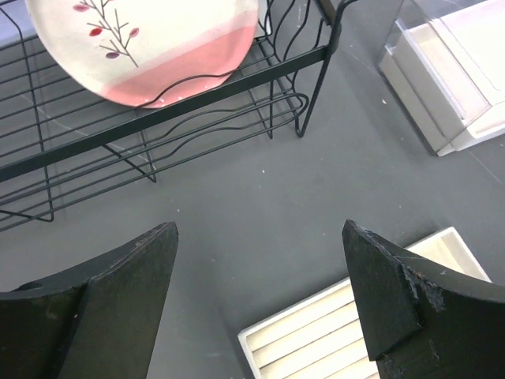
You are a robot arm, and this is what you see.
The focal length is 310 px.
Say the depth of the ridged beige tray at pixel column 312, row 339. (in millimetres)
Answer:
286
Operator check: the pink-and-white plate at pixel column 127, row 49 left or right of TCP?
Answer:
left
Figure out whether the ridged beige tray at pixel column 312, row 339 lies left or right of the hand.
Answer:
right
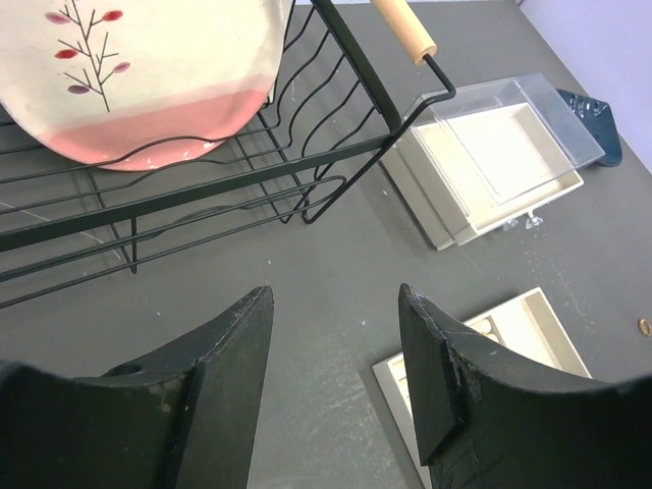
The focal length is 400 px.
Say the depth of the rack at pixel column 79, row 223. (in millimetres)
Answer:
180
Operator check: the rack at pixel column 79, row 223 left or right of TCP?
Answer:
left
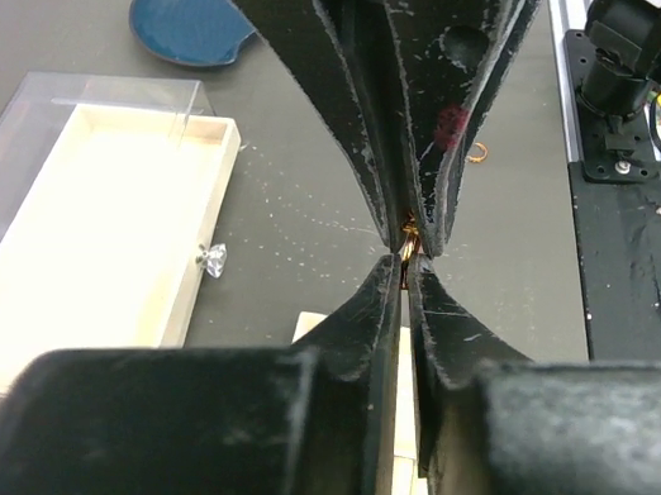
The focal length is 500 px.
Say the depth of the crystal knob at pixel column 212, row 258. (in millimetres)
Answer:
358
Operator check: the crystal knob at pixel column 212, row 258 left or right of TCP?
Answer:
left
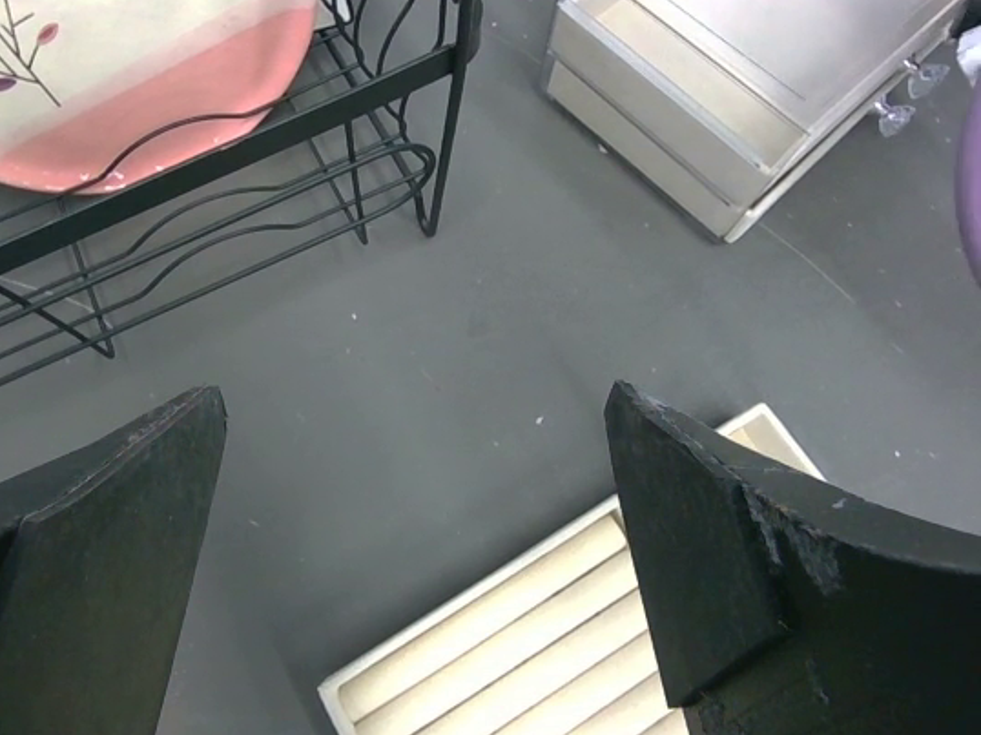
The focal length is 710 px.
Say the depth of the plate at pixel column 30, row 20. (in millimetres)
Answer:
314
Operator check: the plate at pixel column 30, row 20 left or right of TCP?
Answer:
left
